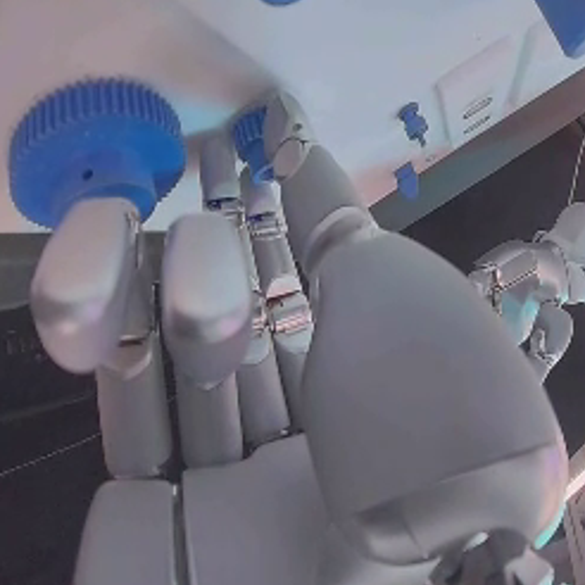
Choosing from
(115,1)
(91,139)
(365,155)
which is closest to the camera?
(115,1)

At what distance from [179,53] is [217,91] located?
0.075 feet

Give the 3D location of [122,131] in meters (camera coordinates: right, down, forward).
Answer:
(-0.052, -0.036, 0.085)

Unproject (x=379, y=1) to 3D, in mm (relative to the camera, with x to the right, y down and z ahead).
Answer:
(26, -77, 85)

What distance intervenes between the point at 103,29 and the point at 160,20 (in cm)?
1.6

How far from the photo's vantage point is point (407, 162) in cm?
27.4

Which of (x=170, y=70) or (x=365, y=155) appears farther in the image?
(x=365, y=155)

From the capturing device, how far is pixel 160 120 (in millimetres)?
92

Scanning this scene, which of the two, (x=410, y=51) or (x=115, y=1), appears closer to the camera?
(x=115, y=1)

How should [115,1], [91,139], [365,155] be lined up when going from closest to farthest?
1. [115,1]
2. [91,139]
3. [365,155]

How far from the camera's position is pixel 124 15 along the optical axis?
0.065 meters

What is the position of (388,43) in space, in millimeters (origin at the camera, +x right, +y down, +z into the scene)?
(37, -81, 110)

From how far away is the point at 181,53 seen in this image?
84mm

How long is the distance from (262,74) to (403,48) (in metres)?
0.063

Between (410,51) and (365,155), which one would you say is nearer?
(410,51)

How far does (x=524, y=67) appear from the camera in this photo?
0.538ft

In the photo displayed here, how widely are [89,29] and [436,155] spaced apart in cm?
31.5

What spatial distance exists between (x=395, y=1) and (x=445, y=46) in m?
0.053

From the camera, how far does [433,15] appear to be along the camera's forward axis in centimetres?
9.9

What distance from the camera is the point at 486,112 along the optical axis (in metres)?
0.219

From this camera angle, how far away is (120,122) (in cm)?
8.2

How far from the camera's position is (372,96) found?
14.6cm

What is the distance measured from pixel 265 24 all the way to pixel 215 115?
4.1 cm
